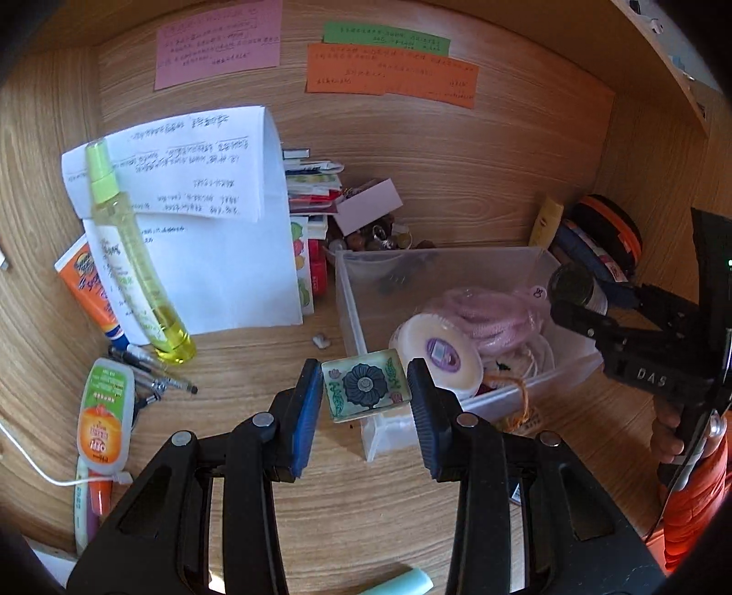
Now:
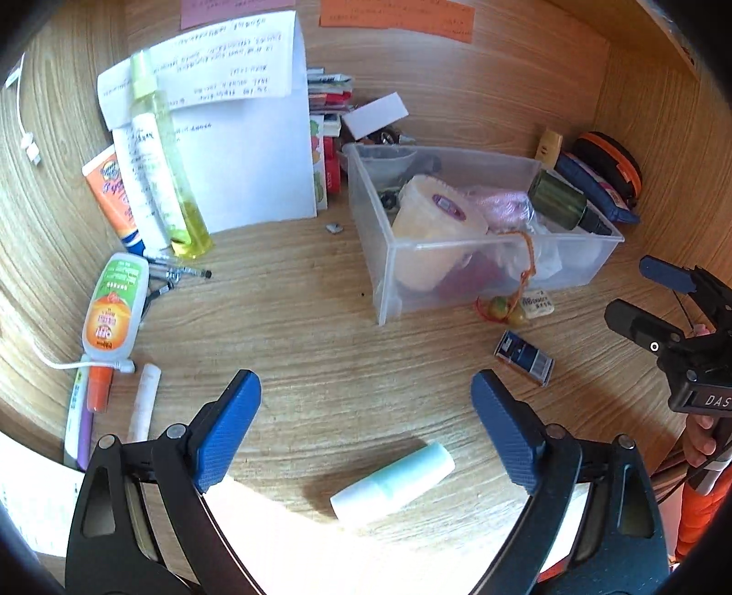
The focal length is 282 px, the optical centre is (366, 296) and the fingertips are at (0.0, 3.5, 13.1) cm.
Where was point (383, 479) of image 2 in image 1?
out of view
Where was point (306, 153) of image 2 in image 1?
[288, 262]
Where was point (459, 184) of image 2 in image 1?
[453, 283]
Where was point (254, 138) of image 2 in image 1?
[231, 246]
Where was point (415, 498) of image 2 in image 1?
out of view
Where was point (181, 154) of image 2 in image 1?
[152, 259]
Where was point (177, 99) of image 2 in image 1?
[141, 203]
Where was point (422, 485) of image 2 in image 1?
out of view
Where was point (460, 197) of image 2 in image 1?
[456, 335]
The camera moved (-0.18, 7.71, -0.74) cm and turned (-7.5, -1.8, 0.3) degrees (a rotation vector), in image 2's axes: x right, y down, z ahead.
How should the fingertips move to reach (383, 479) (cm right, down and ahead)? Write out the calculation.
Same point in image 1: out of view, so can't triangulate
Estimated depth ≈ 12.6 cm
Right of the camera ≈ 0.9 cm
Down from the camera ≈ 9.7 cm
Offset = (right, down, depth) - fingertips = (0.9, 9.7, 12.6) - (0.0, 3.5, 13.1) = (0.9, 6.2, -0.5) cm
Between the fingers? no
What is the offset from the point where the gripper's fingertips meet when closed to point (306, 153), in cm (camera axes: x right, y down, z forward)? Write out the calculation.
Same point in image 1: (288, 262)
Lens distortion: too large to triangulate
Estimated depth ≈ 23.9 cm
Right of the camera ≈ -5.7 cm
Down from the camera ≈ -13.5 cm
Offset = (right, down, depth) - fingertips = (-5.7, -13.5, 23.9) - (0.0, 3.5, 13.1) = (-5.7, -17.0, 10.8) cm
Between the fingers? no
